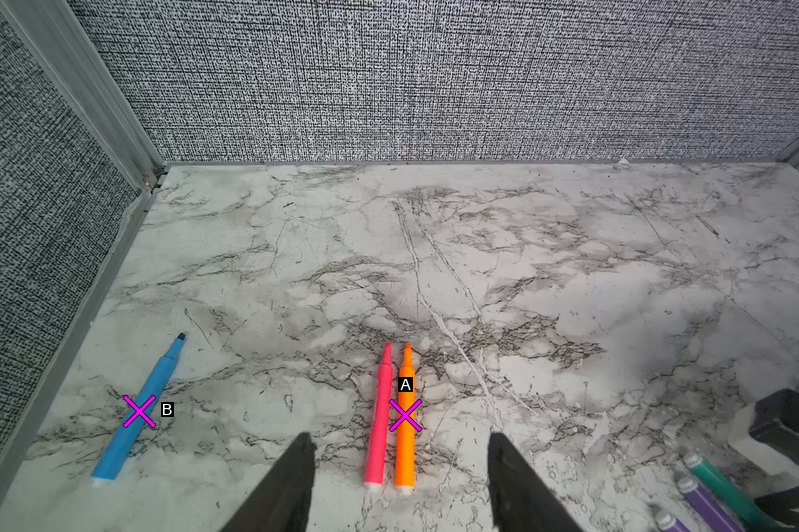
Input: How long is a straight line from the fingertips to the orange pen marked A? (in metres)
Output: 0.191 meters
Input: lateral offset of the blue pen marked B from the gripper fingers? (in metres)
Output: 0.224 meters left
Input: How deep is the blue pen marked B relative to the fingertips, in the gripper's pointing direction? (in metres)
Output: 0.122 meters
